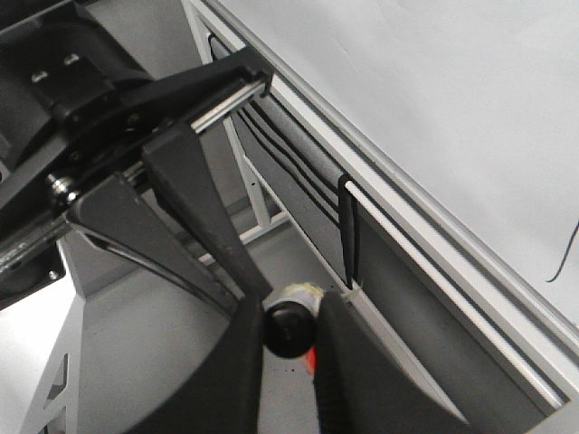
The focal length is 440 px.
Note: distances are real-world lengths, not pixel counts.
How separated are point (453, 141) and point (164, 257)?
0.715 feet

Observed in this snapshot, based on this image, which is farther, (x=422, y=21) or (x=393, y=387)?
(x=422, y=21)

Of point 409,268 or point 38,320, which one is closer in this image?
point 38,320

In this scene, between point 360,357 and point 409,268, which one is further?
point 409,268

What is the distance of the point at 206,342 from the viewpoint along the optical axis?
3.995 feet

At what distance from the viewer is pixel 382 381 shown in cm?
7.4

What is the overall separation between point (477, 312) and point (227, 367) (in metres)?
0.379

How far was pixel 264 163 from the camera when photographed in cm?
85.2

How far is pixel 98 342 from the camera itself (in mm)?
1266

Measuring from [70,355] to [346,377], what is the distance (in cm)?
49.8

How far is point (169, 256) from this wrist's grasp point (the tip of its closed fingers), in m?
0.071

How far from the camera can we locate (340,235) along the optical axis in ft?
2.094

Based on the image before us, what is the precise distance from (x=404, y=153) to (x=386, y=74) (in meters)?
0.069

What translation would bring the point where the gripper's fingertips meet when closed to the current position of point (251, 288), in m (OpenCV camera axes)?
(-0.016, -0.001, 0.050)

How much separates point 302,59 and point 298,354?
1.300ft

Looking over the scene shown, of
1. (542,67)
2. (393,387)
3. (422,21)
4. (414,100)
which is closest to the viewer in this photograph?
(393,387)

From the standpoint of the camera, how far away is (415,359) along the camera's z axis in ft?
2.194

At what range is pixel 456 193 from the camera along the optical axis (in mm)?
332

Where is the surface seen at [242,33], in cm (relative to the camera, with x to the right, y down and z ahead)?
(-6.6, -22.8, 58.0)

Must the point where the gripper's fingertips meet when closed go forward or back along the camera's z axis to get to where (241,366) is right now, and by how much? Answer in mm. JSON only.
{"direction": "back", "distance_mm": 38}

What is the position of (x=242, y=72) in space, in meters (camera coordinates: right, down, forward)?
(-0.023, -0.061, 0.202)

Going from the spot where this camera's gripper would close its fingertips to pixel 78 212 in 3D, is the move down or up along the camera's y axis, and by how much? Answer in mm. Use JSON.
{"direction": "up", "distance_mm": 30}

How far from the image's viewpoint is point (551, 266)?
282mm

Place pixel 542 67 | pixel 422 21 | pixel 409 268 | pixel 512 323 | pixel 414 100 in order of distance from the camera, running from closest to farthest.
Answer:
pixel 542 67
pixel 422 21
pixel 414 100
pixel 512 323
pixel 409 268

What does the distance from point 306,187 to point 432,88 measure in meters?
0.383

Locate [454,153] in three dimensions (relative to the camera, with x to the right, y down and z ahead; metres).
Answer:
(0.112, -0.038, 0.310)

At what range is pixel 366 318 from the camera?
777 mm
